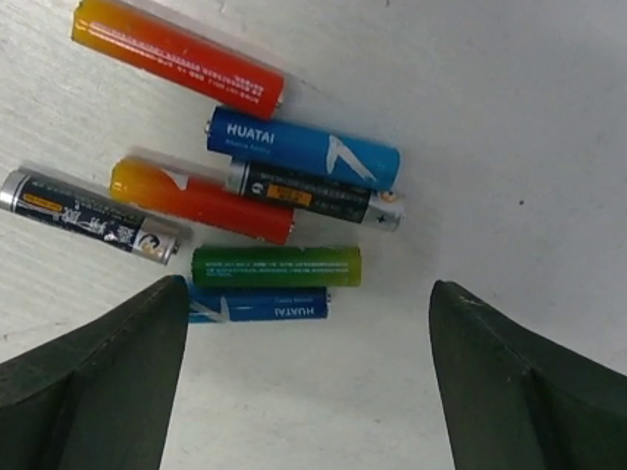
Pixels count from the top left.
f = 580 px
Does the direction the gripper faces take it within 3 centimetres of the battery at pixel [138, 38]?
no

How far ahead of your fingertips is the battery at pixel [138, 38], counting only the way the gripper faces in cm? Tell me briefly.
Close to 1.8 centimetres.

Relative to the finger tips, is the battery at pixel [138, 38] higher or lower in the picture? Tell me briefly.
In the picture, the battery at pixel [138, 38] appears higher than the finger tips.

